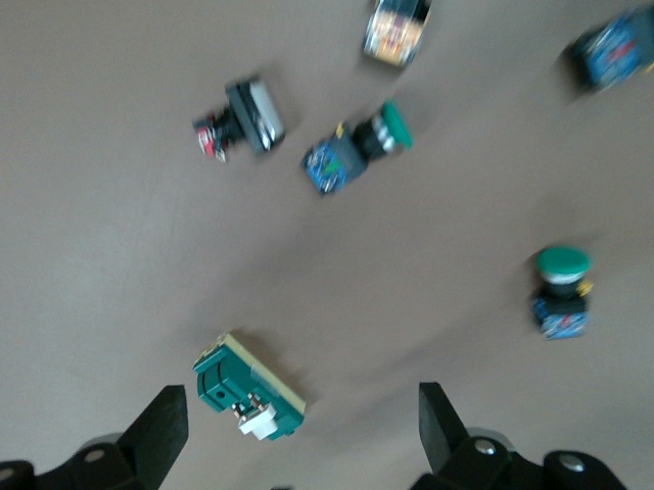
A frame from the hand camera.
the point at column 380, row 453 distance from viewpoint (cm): 45.6
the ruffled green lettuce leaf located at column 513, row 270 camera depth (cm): ruffled green lettuce leaf not visible
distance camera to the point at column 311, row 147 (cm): 31.3
